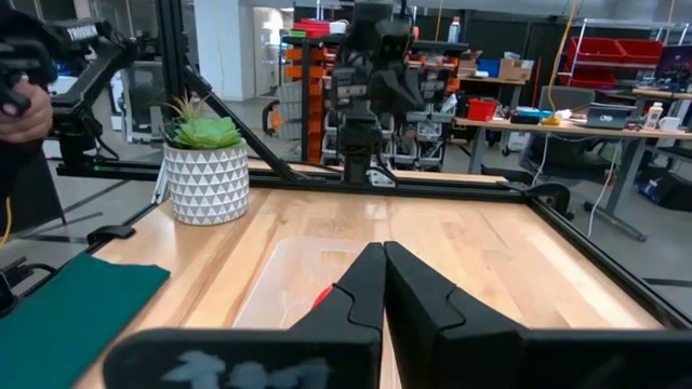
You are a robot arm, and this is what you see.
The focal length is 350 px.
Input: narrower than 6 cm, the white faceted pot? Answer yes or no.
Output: no
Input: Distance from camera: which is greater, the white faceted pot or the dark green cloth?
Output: The white faceted pot is farther.
